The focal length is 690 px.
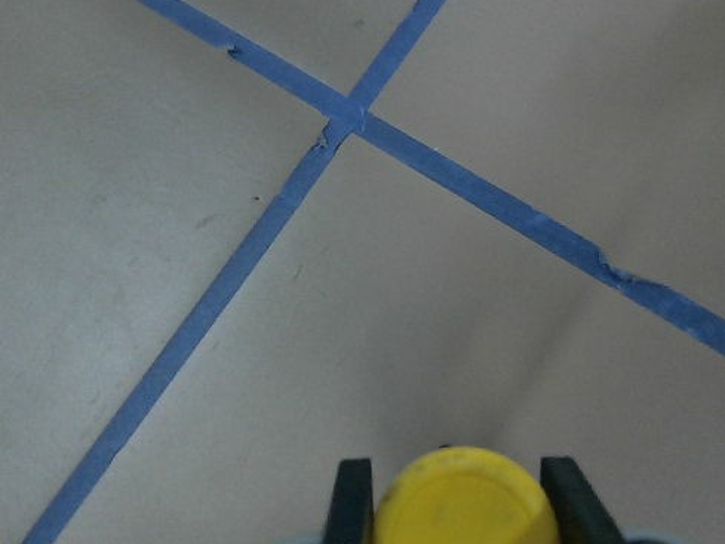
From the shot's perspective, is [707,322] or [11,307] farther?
[11,307]

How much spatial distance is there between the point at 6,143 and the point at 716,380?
28.7cm

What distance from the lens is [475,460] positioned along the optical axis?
145mm

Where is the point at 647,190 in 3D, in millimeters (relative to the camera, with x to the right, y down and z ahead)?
(97, -28, 229)

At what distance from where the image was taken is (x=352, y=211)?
0.829ft

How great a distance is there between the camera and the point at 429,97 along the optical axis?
0.255 meters

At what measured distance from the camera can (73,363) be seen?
0.874 ft

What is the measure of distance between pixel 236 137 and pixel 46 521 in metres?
0.156

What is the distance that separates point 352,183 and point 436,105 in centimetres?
4.3

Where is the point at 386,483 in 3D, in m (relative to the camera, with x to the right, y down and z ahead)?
(0.008, 0.070, 0.229)

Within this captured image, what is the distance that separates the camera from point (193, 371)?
254mm

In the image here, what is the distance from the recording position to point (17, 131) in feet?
0.974

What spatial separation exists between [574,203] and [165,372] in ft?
0.519

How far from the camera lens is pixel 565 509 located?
0.441 ft

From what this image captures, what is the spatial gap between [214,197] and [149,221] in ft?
0.090

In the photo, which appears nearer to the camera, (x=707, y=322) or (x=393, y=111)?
(x=707, y=322)

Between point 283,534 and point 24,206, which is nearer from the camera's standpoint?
point 283,534

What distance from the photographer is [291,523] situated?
23.4 centimetres

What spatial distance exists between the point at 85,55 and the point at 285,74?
0.092 metres

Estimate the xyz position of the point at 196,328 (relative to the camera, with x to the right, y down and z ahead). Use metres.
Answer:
(-0.061, 0.021, 0.258)

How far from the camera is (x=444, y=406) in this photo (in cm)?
23.0

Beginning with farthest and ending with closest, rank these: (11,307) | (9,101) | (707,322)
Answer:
(9,101)
(11,307)
(707,322)

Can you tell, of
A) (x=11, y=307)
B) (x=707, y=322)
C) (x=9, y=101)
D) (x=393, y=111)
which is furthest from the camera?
(x=9, y=101)
